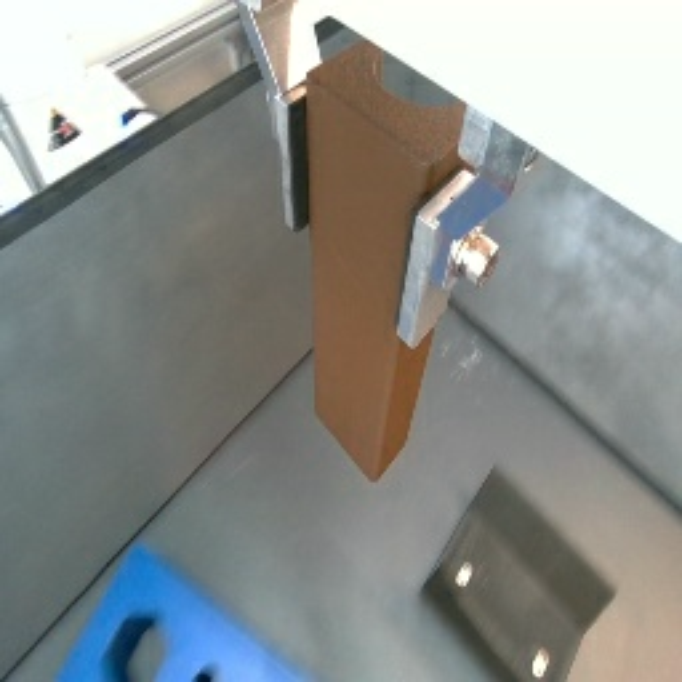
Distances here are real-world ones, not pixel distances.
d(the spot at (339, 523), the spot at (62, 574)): 9.4in.
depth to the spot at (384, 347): 6.3in.
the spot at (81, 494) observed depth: 13.8in.
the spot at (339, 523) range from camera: 15.6in.
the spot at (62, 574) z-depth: 13.6in.
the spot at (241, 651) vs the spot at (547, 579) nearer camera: The spot at (241, 651).
